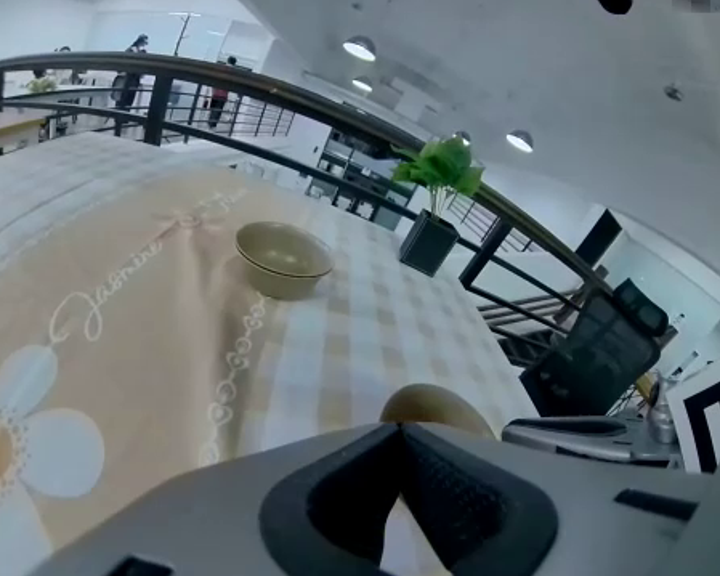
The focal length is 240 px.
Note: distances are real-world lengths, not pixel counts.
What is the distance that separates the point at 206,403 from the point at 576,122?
4371 millimetres

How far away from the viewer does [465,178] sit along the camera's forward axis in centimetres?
38.4

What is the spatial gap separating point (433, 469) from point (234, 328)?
214mm

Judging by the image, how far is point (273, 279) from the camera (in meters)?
0.254

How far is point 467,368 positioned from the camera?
315 millimetres

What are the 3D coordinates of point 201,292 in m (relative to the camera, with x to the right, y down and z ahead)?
(-0.169, 0.003, 0.241)

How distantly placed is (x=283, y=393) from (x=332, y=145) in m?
7.138

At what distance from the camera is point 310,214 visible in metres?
0.541

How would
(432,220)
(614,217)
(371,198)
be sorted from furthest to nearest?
(614,217), (371,198), (432,220)

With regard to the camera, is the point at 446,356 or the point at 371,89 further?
the point at 371,89

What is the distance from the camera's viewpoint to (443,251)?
0.503 meters

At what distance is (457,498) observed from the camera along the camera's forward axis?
0.057 metres

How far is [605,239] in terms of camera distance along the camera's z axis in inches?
121.51

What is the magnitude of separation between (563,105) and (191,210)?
421.4 centimetres

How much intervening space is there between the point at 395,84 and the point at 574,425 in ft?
21.308

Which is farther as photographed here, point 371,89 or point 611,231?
point 371,89

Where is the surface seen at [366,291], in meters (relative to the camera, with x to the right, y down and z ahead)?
(0.010, 0.005, 0.376)

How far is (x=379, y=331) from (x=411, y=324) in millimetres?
66

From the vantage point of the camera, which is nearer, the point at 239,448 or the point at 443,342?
the point at 239,448

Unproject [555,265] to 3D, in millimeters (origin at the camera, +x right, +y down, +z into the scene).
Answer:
(2711, -361, 2745)

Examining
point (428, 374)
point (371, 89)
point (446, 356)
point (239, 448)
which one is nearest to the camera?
point (239, 448)

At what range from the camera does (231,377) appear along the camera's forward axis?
0.184 meters

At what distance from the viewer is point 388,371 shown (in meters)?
0.258
